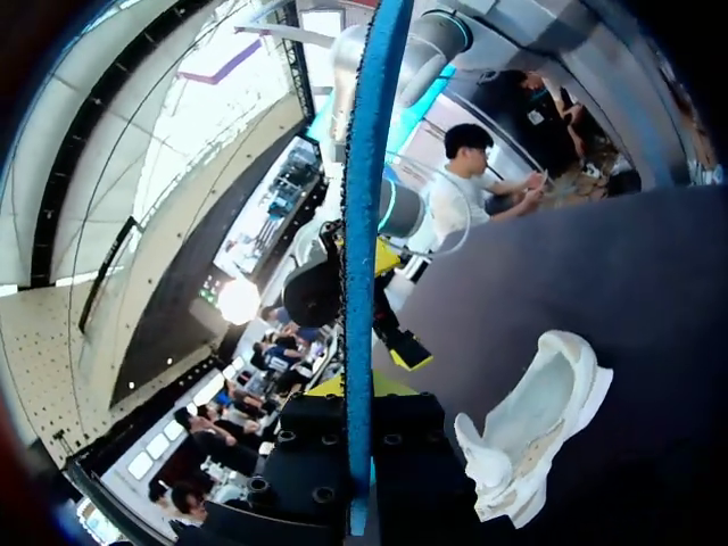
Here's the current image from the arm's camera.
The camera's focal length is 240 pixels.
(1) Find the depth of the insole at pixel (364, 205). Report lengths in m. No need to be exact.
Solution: 0.05 m
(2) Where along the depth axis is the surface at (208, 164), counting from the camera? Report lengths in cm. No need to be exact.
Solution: 416 cm
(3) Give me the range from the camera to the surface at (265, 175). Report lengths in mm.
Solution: 5907 mm
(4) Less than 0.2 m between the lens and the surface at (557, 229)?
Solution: No
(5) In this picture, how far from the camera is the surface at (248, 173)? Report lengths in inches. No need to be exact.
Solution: 208 in
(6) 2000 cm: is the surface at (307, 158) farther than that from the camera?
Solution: No
